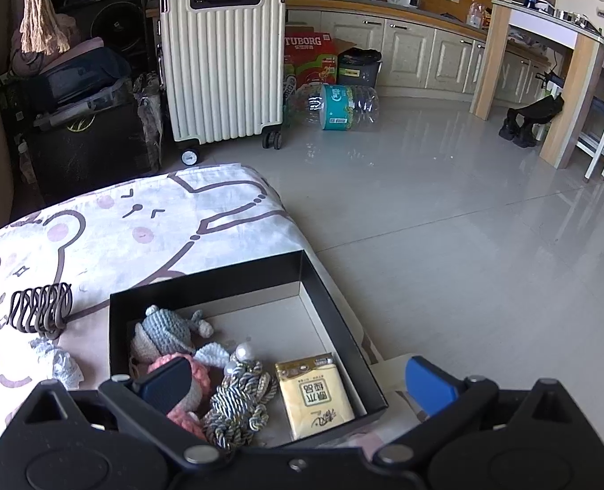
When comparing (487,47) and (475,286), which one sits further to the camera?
(487,47)

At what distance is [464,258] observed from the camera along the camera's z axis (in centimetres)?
70.4

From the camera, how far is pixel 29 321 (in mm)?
269

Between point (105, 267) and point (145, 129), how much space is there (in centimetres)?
57.2

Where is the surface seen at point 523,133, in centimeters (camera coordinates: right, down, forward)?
(112.8, -60.2, 135.5)

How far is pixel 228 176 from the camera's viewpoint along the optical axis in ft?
1.862

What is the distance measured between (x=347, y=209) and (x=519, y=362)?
0.529 meters

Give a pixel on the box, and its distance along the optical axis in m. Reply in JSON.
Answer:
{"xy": [339, 320], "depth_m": 0.276}

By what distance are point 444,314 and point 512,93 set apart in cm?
225.2

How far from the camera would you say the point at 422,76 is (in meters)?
1.633

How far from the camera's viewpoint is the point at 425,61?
1574 mm

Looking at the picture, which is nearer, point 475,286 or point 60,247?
point 60,247

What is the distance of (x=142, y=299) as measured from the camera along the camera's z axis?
0.290 m

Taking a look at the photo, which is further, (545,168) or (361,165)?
(545,168)

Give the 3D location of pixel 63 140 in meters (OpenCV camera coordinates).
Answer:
(-0.635, -0.300, 0.688)

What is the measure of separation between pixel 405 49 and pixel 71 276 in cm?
178.9

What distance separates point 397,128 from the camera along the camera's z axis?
1261mm

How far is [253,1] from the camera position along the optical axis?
720 mm
